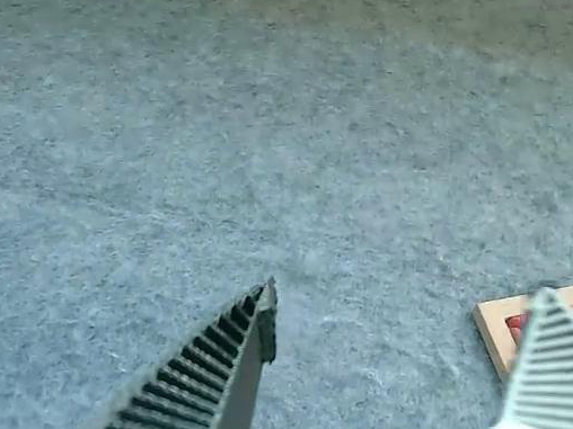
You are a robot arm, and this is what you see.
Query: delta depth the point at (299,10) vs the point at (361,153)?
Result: 7.5 cm.
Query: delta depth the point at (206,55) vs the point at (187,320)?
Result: 10.5 cm.
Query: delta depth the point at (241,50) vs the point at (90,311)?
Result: 11.0 cm.
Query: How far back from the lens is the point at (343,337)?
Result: 23.5 cm.
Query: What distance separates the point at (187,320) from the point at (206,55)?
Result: 18.6 cm.
